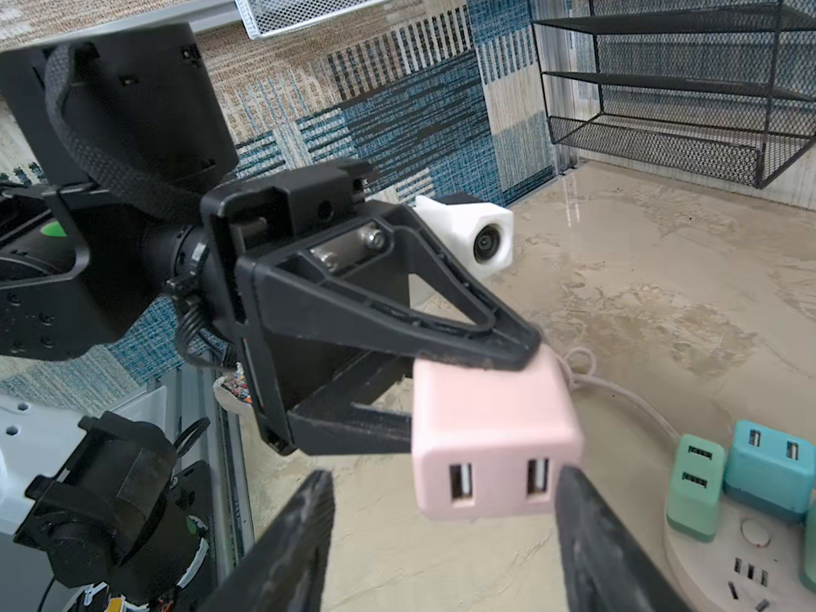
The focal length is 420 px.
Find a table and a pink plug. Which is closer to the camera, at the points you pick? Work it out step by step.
Table: pixel (692, 280), depth ≈ 47.6 cm
Pink plug: pixel (492, 446), depth ≈ 9.1 cm
Depths: 9.1 < 47.6
Closer: pink plug
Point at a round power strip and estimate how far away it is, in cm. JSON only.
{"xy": [743, 590], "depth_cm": 23.7}
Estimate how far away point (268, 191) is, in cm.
13.6
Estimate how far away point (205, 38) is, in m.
0.510
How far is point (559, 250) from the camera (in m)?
0.597
